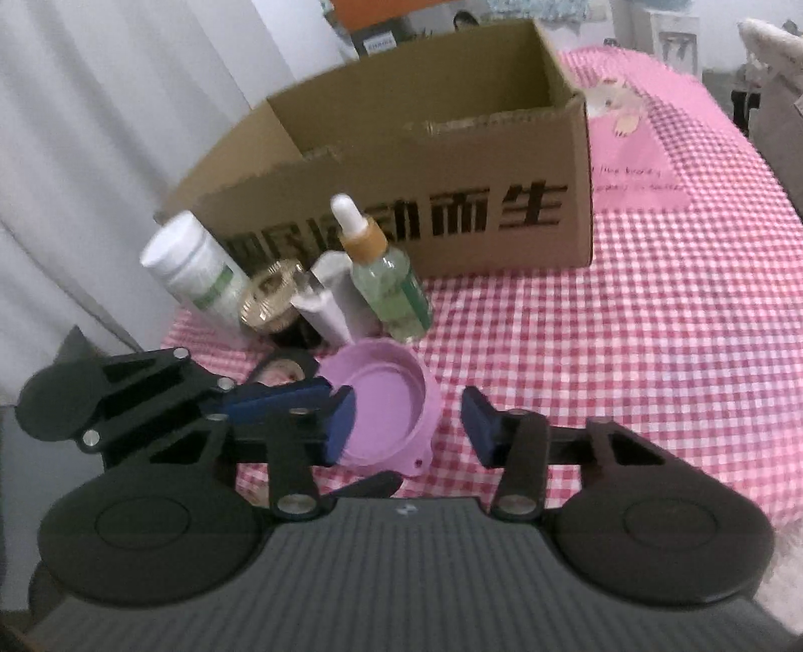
Horizontal move in the image needed to bring the green bottle at (383, 275) to the white bottle at (188, 261): left.
The horizontal direction the white bottle at (188, 261) must move in the image to reach the purple bowl at (400, 403) is right.
With respect to the cardboard box at (458, 139), the white bottle at (188, 261) is positioned to the left in the frame.
The answer for where the white bottle at (188, 261) is vertically in the image relative to the cardboard box at (458, 139) is down.
Looking at the image, the purple bowl at (400, 403) is positioned relative to the cardboard box at (458, 139) in this vertical direction: down.
Toward the green bottle at (383, 275), the cardboard box at (458, 139) must move in the image in this vertical direction: down.
